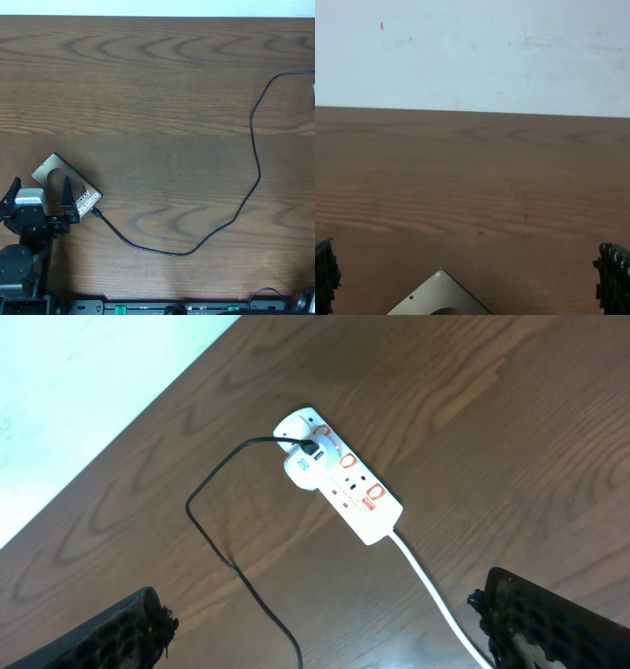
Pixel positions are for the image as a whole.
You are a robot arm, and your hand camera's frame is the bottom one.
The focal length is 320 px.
Query: Hey, which is nearer the camera, the spot at pixel (68,640) or the power strip at (343,487)?
Result: the spot at pixel (68,640)
Query: Hey, which is nearer the camera, the spot at pixel (197,413) or the spot at pixel (540,478)?
Result: the spot at pixel (540,478)
Query: Hey, which is nearer the camera, the spot at pixel (424,636) or the spot at pixel (98,592)?
Result: the spot at pixel (424,636)
Query: Compute the depth of the spot at pixel (108,369) in camera coordinates. Roughly is fine.
Result: roughly 46 cm
Query: Find the depth of the spot at pixel (146,374). Roughly is fine.
Result: roughly 50 cm
Query: need distance the power strip at (343,487) to the spot at pixel (68,640)
Roughly is fine.
Result: roughly 36 cm
